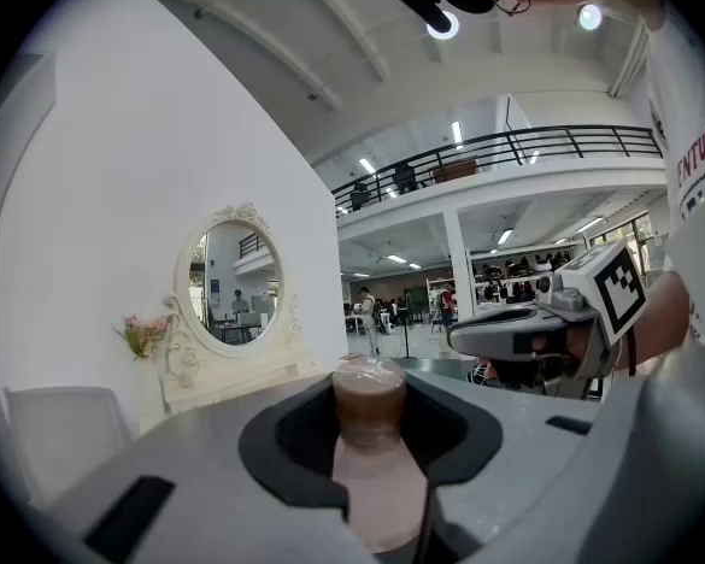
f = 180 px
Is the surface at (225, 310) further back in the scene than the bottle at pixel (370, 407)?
Yes
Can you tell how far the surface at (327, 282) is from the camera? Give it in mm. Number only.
1345
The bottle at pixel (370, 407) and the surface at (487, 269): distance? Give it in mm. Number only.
3159
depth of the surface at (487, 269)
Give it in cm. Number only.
243.1
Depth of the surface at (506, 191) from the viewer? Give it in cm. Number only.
203.1
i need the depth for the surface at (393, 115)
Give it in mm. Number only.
3193
